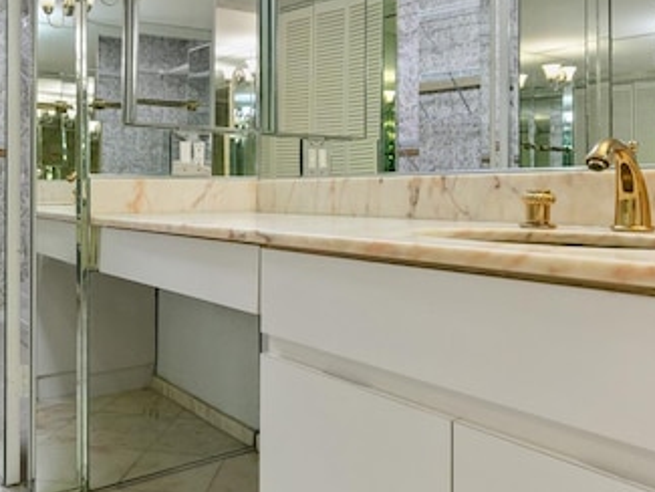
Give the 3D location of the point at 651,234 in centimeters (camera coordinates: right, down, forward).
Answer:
(51, -2, 106)

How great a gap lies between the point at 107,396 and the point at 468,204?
4.75 ft

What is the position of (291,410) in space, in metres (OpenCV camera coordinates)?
(-0.06, 0.26, 1.04)

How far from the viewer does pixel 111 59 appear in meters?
1.78

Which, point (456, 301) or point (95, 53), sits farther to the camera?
point (95, 53)

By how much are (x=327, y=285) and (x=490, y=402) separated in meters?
0.28

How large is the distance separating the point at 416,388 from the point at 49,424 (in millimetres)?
1285

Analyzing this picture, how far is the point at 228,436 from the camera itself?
2.17 meters

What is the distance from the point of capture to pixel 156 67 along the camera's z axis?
75.0 inches

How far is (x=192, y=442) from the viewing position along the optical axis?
210 centimetres

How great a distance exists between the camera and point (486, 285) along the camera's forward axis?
725 millimetres

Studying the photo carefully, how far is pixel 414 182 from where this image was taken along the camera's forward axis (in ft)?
5.12

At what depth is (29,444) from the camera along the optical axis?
1751mm

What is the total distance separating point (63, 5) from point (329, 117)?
86cm

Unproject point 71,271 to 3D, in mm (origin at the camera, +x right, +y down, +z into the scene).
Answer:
(-737, 72, 1755)

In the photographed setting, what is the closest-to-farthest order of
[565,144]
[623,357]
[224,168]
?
[623,357]
[565,144]
[224,168]

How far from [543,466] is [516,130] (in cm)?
88

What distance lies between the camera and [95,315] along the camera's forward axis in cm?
201

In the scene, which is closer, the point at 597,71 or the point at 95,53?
the point at 597,71

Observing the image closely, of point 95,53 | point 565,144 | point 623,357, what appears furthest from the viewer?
point 95,53

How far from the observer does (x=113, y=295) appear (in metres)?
2.16

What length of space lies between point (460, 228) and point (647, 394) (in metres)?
0.65

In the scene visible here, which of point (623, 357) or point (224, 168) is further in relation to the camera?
point (224, 168)
